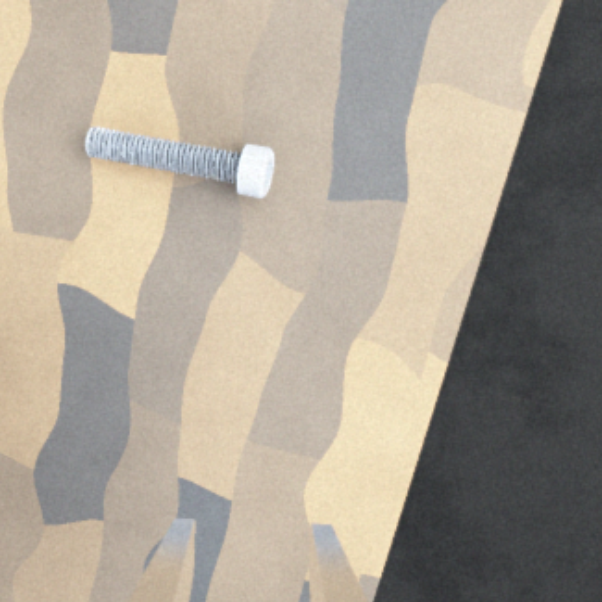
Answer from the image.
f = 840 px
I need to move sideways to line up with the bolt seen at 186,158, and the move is 17 mm to the left.
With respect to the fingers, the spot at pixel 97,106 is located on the left.
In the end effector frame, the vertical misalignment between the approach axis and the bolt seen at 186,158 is 69 mm up.
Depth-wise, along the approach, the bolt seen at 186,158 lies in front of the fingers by 71 mm.
